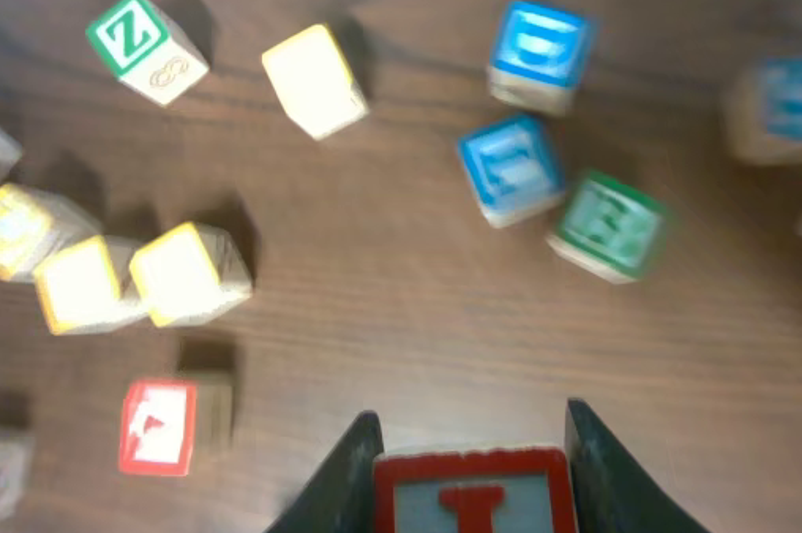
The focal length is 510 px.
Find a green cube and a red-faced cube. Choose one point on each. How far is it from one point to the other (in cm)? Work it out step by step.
Green cube: pixel (607, 234), depth ~ 19.2 cm
Red-faced cube: pixel (483, 500), depth ~ 7.4 cm
Gap in the image plane ~ 6.9 cm
Depth gap = 19.2 - 7.4 = 11.8 cm
Total distance = sqrt(gap in the image plane**2 + depth gap**2) = sqrt(6.9**2 + 11.8**2) = 13.7 cm
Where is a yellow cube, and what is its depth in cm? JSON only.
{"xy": [188, 268], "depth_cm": 20.6}
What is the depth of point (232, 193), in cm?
23.9
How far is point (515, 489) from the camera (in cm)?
7.5
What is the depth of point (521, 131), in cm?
19.8
